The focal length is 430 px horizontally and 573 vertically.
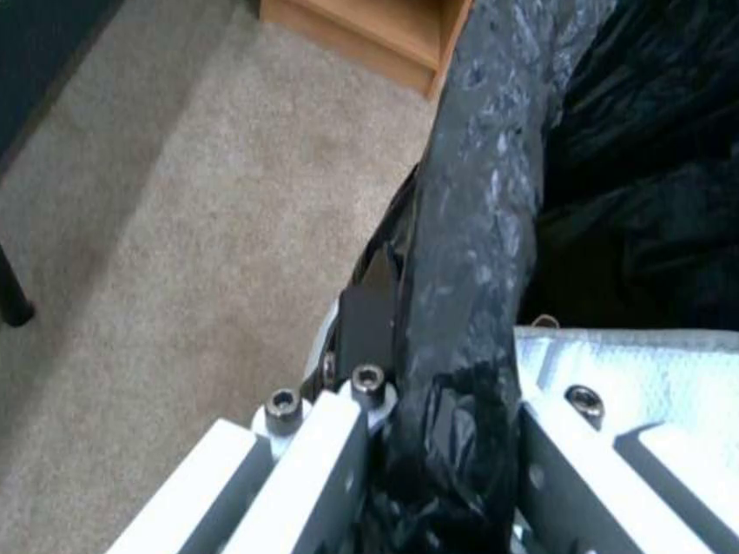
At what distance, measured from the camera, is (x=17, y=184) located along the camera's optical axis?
0.553m

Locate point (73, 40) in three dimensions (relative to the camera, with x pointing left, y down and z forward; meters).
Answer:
(0.301, -0.180, 0.423)

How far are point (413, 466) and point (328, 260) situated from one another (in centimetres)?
59.9

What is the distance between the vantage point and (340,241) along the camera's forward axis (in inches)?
27.43

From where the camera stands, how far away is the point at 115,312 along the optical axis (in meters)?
0.528

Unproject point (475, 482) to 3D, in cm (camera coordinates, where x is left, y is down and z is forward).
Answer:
(-2.0, 2.9, 8.0)

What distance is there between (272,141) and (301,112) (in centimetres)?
8.9

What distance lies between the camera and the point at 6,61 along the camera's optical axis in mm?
337

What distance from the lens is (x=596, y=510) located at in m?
0.066

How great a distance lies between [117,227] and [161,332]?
0.139m

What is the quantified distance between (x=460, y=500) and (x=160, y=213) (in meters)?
0.627

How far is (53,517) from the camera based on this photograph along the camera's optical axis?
422mm

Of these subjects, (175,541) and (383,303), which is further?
(383,303)

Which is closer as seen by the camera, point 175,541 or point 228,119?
point 175,541

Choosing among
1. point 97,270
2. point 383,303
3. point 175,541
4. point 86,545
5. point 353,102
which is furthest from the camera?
point 353,102

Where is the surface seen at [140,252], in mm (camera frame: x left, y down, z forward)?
(313, -26, 572)

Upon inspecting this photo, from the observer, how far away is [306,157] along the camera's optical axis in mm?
752

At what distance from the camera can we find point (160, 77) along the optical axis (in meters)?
0.714

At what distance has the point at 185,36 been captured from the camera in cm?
77.7

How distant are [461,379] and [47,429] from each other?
1.747 feet

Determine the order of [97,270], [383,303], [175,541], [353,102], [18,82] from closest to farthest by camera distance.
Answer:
1. [175,541]
2. [383,303]
3. [18,82]
4. [97,270]
5. [353,102]

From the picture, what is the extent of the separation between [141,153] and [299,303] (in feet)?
0.980

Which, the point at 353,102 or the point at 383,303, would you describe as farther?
the point at 353,102
